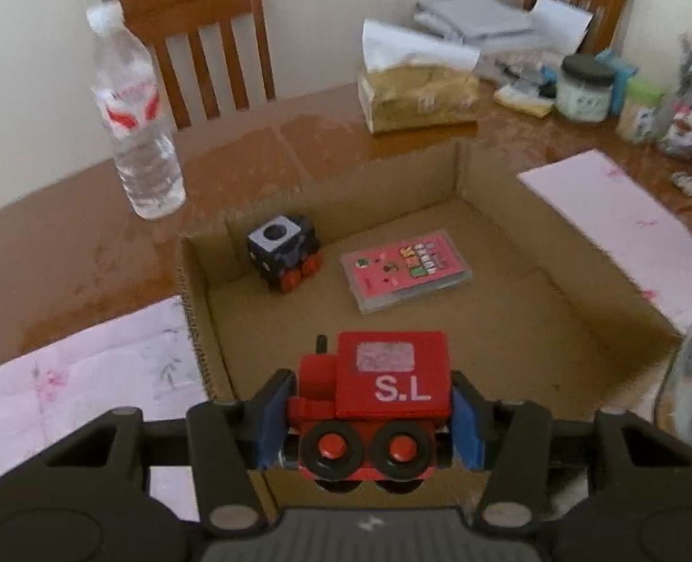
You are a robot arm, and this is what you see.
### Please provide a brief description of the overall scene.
A black gripper with blue pads holds a toy above an open cardboard box on a brown wooden table. Inside the box are a small dark toy with red wheels and a flat case with a red front. A clear plastic bottle, a tissue pack, jars and assorted papers surround the box, and wooden chairs stand behind the table.

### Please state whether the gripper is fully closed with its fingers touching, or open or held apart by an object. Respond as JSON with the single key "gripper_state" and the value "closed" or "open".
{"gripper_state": "open"}

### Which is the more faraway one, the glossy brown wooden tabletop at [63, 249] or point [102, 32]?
The glossy brown wooden tabletop at [63, 249].

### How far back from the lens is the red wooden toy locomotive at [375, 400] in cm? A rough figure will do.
Around 13 centimetres.

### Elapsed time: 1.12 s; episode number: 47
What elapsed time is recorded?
1.12 s

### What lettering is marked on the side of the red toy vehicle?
The side of the red toy vehicle bears the white letters "S.L".

